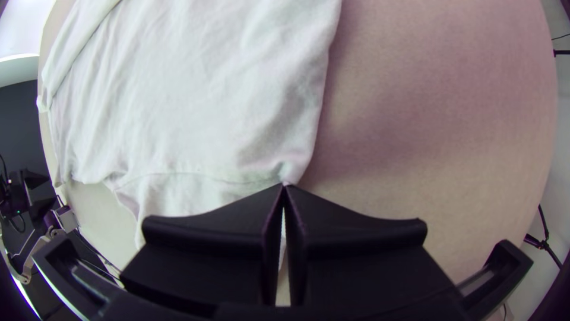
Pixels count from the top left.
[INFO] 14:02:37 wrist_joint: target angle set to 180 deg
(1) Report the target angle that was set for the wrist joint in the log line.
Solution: The wrist joint's target angle was set to 180 degrees.
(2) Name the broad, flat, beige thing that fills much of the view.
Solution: A tabletop
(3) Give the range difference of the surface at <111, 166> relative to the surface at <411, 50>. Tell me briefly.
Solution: by 7.0 centimeters
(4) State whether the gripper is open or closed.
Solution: Closed
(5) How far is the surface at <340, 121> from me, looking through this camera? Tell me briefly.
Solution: Roughly 10.6 centimeters from the viewpoint.
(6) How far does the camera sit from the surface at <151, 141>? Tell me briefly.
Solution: Roughly 14.0 centimeters from the viewpoint.
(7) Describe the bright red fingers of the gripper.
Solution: The gripper's fingers are black, not bright red.
